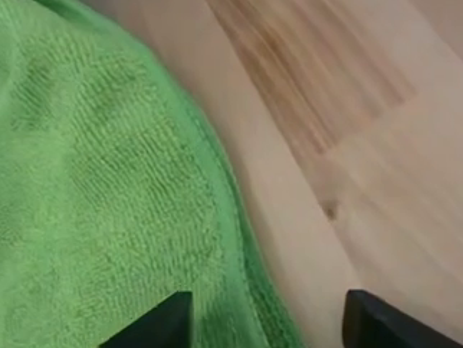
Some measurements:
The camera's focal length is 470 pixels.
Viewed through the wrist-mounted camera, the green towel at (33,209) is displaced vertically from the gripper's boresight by 0.011 m up.
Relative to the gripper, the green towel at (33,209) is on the left.
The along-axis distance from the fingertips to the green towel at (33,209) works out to 0.055 m.
